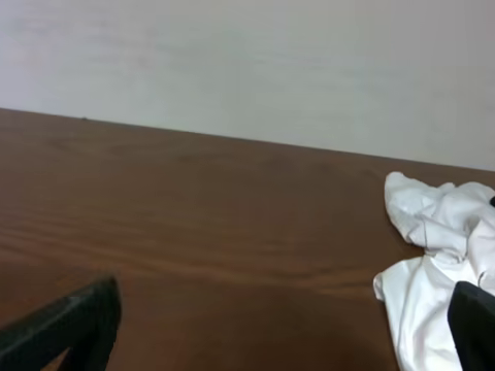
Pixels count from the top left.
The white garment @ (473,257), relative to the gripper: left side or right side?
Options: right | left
right
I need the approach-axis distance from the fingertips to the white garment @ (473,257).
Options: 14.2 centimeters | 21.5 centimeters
21.5 centimeters
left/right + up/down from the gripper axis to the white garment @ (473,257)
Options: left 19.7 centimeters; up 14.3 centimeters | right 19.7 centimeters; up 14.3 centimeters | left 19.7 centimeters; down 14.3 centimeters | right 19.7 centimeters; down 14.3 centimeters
right 19.7 centimeters; down 14.3 centimeters
